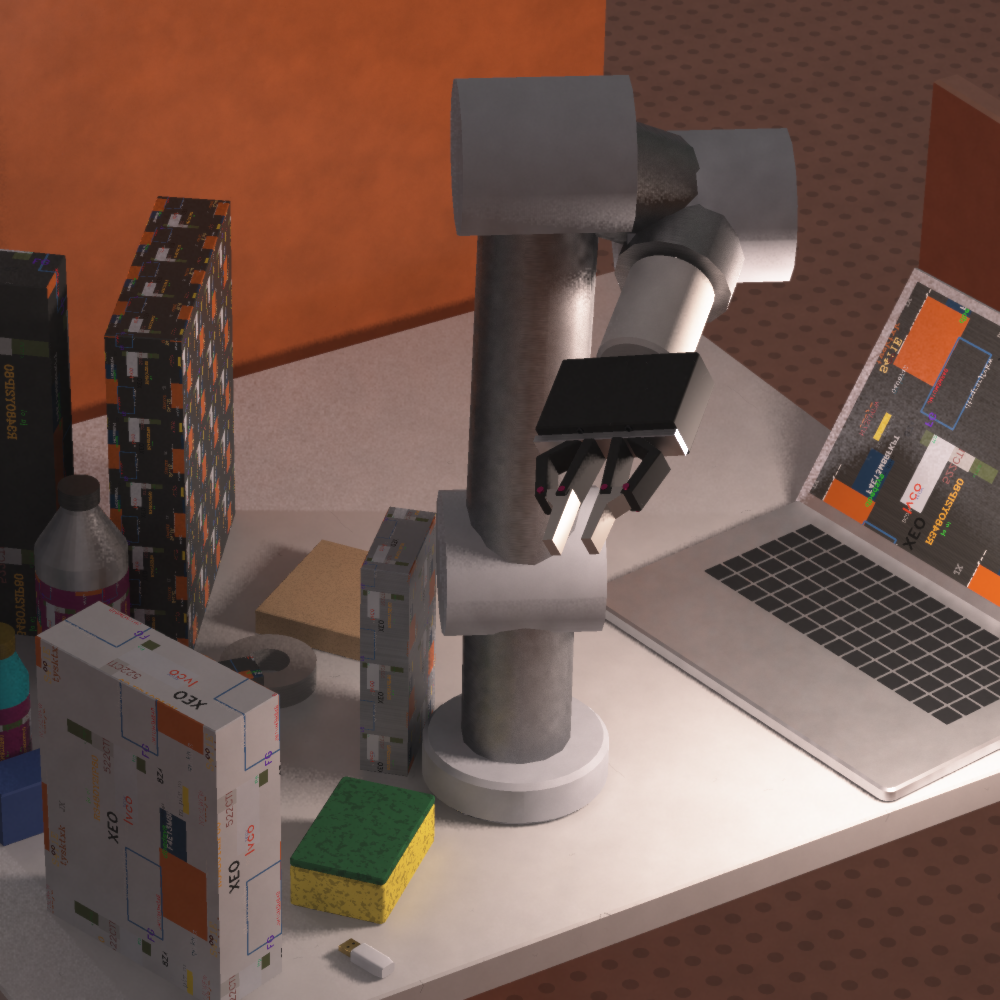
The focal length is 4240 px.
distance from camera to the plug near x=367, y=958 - 2.82 m
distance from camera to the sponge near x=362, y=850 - 2.88 m
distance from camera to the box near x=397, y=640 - 2.96 m
